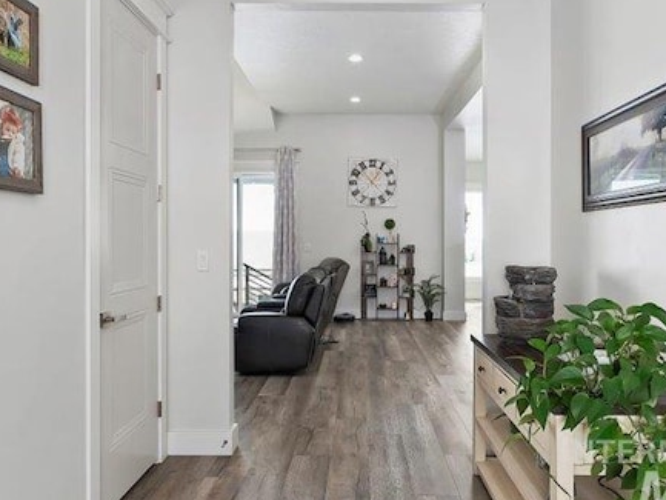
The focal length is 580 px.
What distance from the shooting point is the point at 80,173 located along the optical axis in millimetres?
2285

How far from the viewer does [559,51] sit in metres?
2.90

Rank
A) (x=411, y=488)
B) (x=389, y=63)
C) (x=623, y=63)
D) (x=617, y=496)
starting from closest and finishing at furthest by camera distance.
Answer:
(x=617, y=496), (x=623, y=63), (x=411, y=488), (x=389, y=63)

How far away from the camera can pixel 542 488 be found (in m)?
2.04

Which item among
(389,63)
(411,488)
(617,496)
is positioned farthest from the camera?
(389,63)

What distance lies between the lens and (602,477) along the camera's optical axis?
6.33 feet

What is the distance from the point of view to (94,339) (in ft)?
7.79

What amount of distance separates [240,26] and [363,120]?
3.66 m

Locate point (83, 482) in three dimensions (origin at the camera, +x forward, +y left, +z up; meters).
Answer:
(2.34, 0.96, -0.89)

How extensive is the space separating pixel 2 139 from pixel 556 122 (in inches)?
98.3

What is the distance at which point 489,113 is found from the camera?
9.98 feet

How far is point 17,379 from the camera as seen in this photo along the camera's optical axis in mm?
1869

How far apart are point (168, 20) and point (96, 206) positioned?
1334mm

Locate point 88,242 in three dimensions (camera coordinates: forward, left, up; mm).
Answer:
(2337, 965, 35)

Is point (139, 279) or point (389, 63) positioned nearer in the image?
point (139, 279)

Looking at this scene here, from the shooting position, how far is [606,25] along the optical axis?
7.68 ft

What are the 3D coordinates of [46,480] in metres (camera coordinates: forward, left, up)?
(2.07, 0.97, -0.78)

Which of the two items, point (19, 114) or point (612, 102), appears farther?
point (612, 102)

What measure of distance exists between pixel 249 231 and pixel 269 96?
2.34m

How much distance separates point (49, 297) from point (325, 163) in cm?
642

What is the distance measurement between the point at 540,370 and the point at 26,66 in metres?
2.01

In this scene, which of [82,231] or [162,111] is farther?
[162,111]

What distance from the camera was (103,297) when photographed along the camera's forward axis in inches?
98.2
